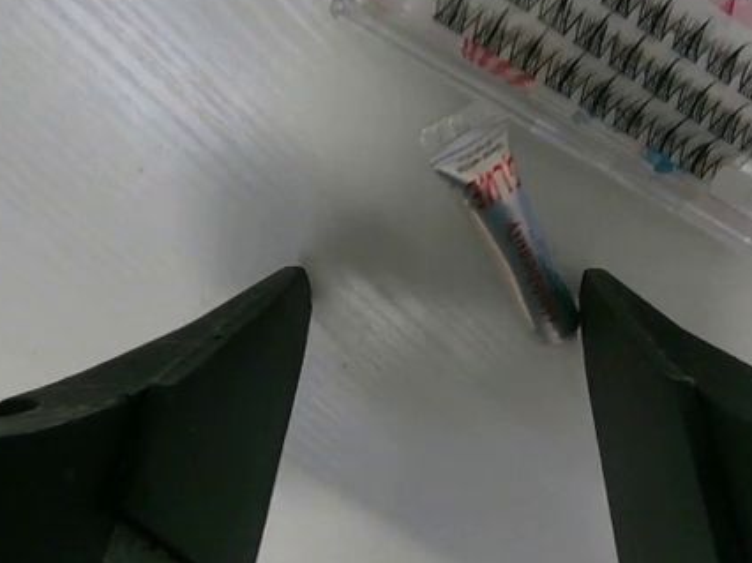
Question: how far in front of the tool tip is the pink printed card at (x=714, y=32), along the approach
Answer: 0.026 m

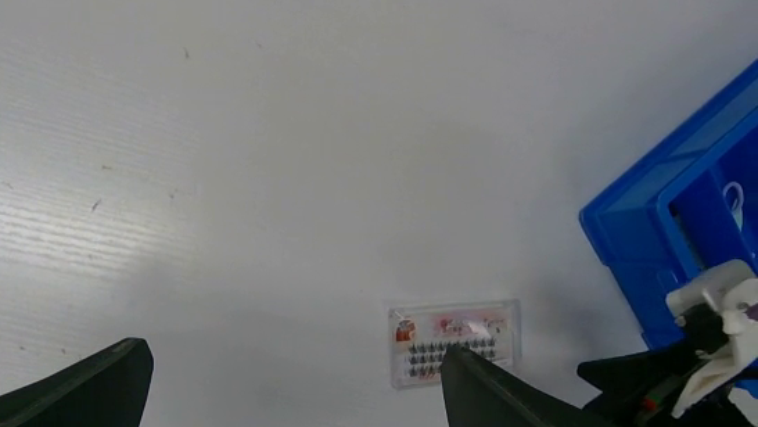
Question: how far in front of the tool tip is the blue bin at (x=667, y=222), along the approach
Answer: 0.219 m

